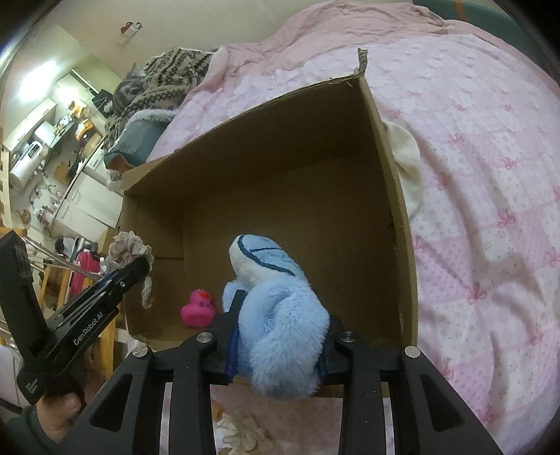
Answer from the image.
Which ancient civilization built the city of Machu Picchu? Machu Picchu was built by the Inca civilization.
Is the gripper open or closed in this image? The gripper appears to be partly closed around an item.
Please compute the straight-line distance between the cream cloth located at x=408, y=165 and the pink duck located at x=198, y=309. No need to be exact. 29 centimeters.
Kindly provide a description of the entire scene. An open brown box rests on a bed with a pale pink patterned cover, and a small pink object lies inside it. Black gripper parts and a crumpled pale blue and white item occupy the foreground. A cluttered area with white surfaces is visible in the background at the upper left.
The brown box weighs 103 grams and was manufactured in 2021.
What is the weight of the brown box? The brown box weighs 103 grams.
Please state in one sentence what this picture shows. The picture shows a black gripper with a pale blue and white crumpled item in front of an open brown box on a bed.
